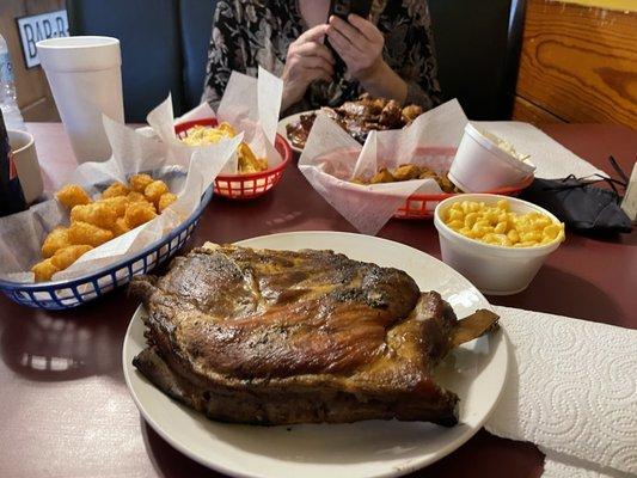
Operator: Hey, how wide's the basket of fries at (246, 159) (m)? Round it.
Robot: 0.12 m
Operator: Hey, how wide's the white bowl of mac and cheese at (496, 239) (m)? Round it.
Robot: 0.11 m
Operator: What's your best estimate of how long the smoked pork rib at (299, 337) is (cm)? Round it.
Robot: 24 cm
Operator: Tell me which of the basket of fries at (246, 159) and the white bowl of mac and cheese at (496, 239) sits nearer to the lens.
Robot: The white bowl of mac and cheese
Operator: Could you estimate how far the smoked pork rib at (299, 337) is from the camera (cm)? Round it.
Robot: 55 cm
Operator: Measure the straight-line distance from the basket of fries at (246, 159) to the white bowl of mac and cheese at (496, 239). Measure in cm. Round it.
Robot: 30 cm
